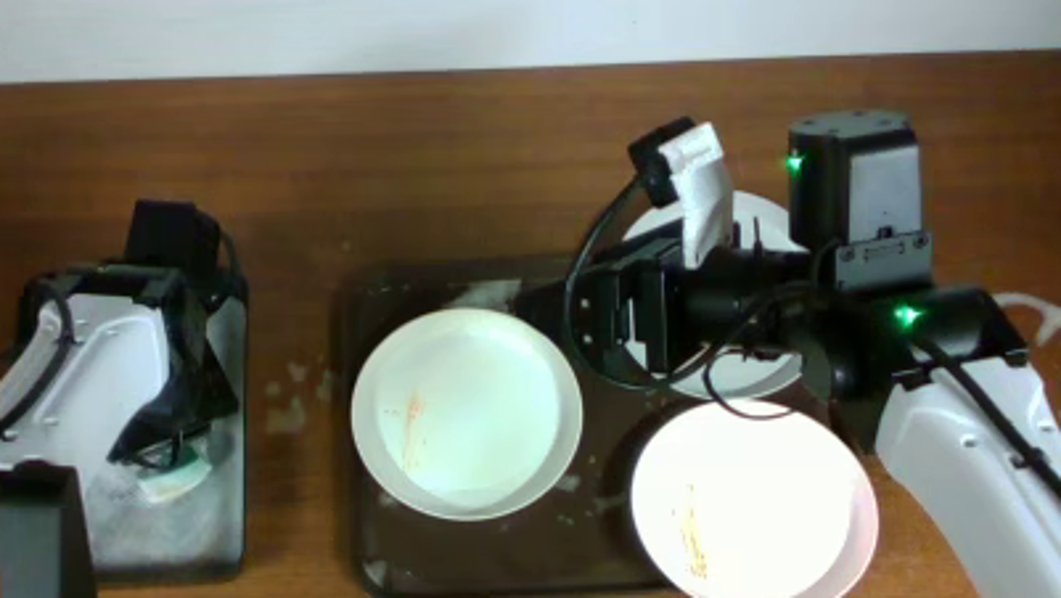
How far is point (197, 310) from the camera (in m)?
0.723
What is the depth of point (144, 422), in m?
0.830
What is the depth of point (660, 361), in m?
0.678
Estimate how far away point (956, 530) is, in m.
0.529
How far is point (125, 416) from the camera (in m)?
0.645
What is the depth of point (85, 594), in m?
0.533
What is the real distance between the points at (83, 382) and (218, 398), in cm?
28.3
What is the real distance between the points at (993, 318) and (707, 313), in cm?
15.7
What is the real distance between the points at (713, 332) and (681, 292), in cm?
3.0
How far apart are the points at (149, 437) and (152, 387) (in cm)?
18.8
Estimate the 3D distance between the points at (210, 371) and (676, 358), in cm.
36.1
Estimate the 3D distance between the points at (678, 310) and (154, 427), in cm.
37.6
